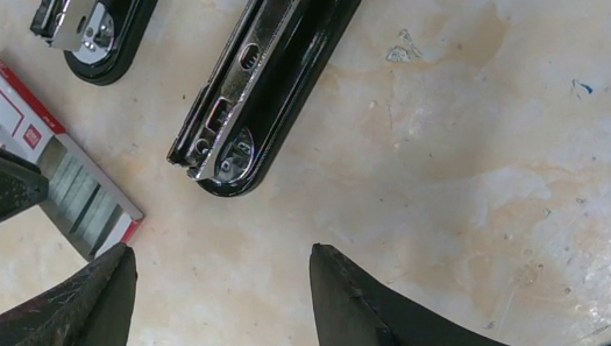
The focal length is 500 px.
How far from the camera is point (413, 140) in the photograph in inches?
7.40

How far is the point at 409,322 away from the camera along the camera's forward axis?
3.54 inches

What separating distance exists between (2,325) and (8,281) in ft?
0.768

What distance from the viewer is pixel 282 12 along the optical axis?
173 millimetres

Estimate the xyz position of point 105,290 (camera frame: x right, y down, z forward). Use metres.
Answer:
(-0.043, 0.026, 0.104)

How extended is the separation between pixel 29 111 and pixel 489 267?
218mm

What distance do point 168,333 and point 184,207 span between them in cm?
6.4

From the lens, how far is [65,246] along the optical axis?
0.255 meters

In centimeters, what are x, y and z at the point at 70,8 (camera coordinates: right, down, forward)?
(-9.7, -6.8, 19.8)

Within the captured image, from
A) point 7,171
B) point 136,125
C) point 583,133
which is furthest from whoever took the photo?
point 136,125

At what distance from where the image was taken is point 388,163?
0.630ft

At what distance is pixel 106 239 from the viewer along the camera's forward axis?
23.5 centimetres

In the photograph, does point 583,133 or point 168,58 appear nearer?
point 583,133

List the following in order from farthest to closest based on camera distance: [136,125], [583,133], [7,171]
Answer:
[136,125] → [7,171] → [583,133]

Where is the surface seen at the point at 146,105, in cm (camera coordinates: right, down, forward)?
(-7.4, -3.1, 22.8)

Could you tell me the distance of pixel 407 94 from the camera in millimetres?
187

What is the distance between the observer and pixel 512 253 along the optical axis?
18.0 centimetres

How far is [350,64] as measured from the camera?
0.633 ft

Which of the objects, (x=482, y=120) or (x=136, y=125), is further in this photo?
(x=136, y=125)

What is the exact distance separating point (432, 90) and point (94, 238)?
0.169 metres

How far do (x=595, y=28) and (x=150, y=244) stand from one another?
192mm

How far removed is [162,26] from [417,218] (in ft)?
0.446

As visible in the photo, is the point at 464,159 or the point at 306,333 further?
the point at 306,333
